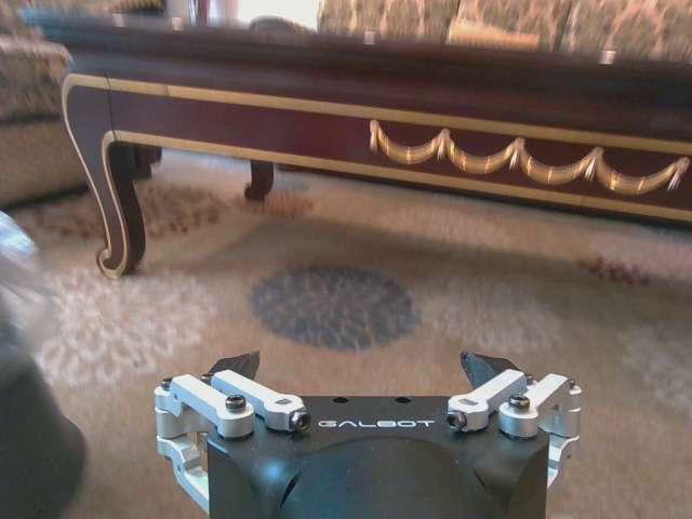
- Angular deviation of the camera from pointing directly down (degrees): 67
